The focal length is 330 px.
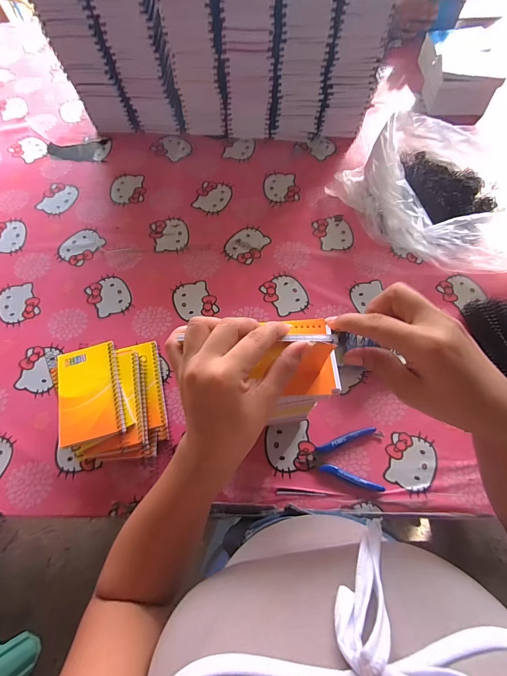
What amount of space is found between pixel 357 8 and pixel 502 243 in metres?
0.489

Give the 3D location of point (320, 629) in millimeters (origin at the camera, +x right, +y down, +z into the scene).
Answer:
(41, 176, 200)

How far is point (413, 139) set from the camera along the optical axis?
0.669 m

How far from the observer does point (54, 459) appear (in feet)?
1.647

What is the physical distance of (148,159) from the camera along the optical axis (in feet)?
2.415

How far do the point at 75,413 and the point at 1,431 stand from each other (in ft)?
0.591

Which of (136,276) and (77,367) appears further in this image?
(136,276)

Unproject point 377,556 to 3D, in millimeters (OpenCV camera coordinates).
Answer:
(89, 157, 238)

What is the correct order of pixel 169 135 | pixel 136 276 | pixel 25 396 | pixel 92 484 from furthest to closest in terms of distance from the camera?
1. pixel 169 135
2. pixel 136 276
3. pixel 25 396
4. pixel 92 484

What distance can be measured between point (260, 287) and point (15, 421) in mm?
457

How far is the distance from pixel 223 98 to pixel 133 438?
0.676m

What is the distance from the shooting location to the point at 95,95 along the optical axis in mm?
685

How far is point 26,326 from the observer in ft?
1.923

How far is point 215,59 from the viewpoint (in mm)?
616

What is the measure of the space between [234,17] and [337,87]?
8.93 inches

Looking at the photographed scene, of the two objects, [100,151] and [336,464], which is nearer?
[336,464]

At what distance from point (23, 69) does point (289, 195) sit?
2.636ft

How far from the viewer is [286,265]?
625mm

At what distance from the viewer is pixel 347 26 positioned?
57.1 cm

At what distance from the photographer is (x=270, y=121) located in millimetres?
715

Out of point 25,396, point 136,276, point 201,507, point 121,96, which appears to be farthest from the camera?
point 121,96

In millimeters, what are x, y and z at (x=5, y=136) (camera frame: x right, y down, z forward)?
(-575, -468, 770)
